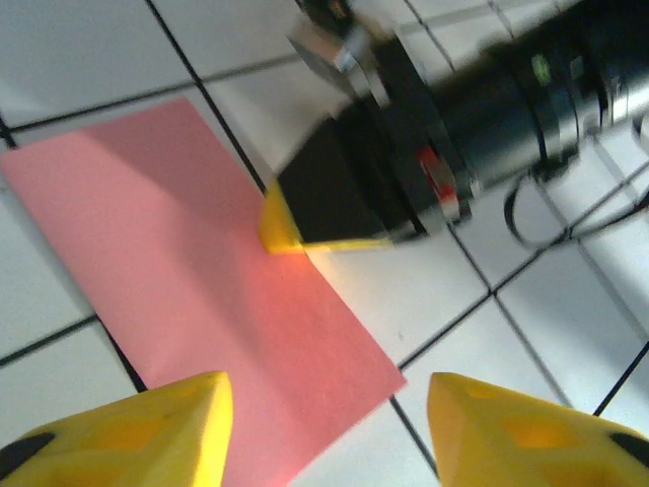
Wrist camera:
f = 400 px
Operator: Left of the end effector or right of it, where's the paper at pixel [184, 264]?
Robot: left
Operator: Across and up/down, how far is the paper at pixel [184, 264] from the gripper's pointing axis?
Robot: left: 7.1 cm, down: 2.4 cm
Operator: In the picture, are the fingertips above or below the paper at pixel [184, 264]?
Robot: below
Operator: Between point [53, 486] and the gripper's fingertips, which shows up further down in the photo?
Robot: point [53, 486]
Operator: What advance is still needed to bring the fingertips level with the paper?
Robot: 10.4 cm
